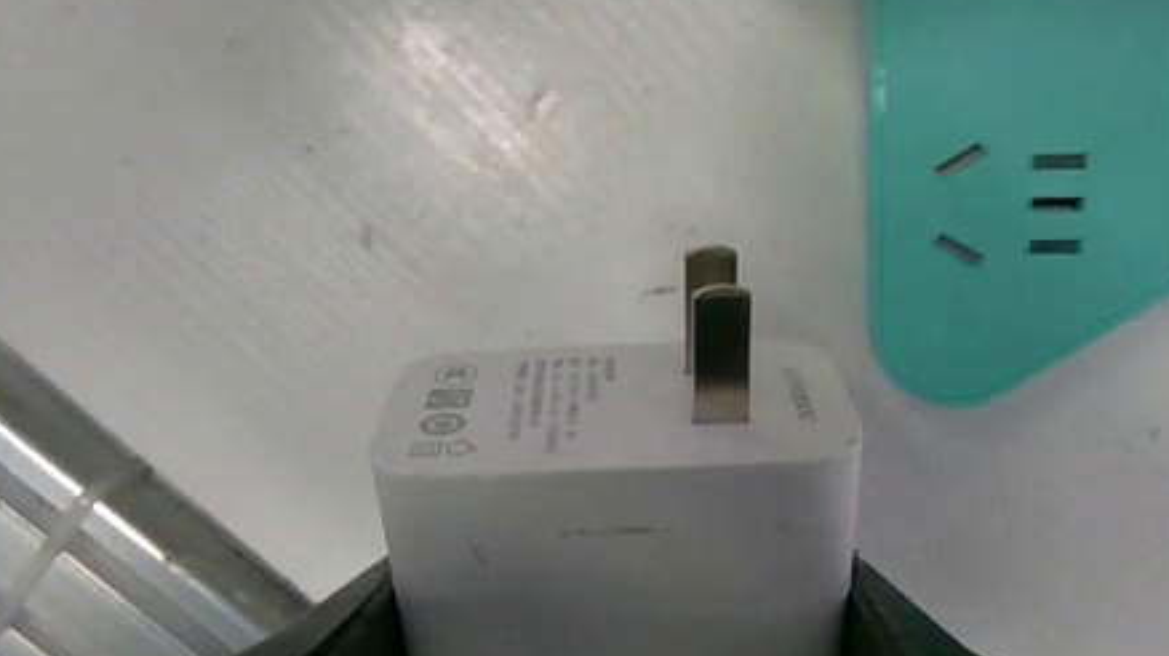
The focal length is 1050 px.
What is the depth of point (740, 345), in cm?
11.4
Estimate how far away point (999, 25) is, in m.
0.150
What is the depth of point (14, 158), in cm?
21.0
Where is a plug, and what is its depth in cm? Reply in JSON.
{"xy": [623, 521], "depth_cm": 11.4}
